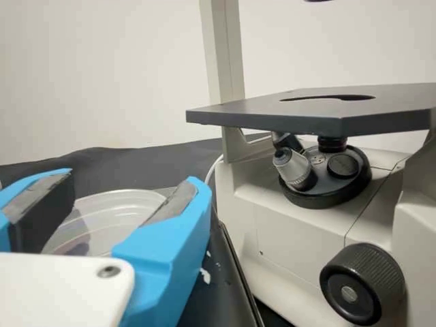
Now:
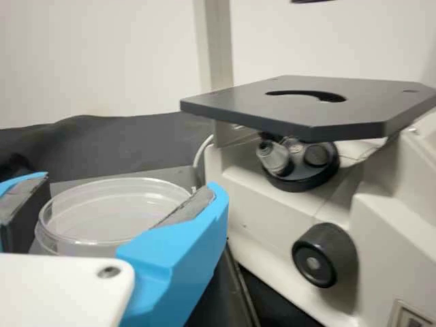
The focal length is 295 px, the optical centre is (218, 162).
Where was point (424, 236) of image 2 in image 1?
out of view
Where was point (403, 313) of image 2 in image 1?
out of view
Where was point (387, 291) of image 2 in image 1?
out of view
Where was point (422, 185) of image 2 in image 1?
out of view
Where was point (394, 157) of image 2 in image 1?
out of view
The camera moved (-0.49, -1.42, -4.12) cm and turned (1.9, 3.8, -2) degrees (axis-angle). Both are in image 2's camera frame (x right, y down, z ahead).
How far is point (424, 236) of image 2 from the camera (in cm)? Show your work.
In image 1: out of view, so can't triangulate
Depth ≈ 20.1 cm
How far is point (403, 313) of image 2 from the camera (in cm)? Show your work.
In image 1: out of view, so can't triangulate
Depth ≈ 21.1 cm
